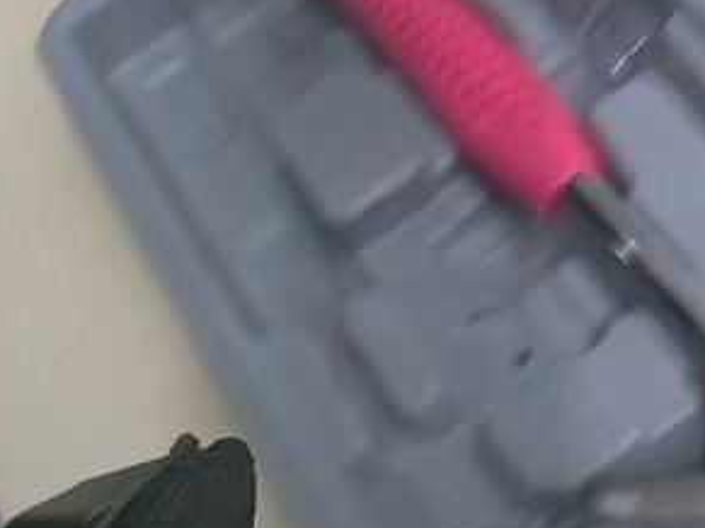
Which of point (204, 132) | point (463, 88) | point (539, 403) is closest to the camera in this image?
point (539, 403)

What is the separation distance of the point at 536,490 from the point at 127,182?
0.103 metres

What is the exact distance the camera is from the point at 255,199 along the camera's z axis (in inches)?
7.85

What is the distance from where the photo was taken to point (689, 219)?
0.536ft

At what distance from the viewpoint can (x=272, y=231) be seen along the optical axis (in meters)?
0.194

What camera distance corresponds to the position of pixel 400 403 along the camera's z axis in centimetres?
16.5

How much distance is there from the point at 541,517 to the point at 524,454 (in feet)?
0.036

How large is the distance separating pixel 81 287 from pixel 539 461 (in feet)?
0.355

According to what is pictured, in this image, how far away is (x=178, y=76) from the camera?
0.727ft

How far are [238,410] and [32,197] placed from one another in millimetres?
76

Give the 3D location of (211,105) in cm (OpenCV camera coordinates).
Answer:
(-2.9, -3.3, 21.5)

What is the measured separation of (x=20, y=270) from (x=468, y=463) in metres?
0.112

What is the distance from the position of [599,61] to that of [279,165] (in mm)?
67

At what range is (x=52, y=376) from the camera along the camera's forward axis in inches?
8.08

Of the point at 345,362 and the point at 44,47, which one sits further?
the point at 44,47

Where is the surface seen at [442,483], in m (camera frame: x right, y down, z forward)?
(0.015, 0.037, 0.160)

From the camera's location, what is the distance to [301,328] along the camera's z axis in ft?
0.590

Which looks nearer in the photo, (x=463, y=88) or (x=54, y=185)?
(x=463, y=88)

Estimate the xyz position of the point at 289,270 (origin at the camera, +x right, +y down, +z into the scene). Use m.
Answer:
(-0.011, 0.001, 0.189)

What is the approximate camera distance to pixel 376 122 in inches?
7.50

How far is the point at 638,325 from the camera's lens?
15.9 cm

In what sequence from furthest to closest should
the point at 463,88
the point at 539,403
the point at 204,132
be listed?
1. the point at 204,132
2. the point at 463,88
3. the point at 539,403
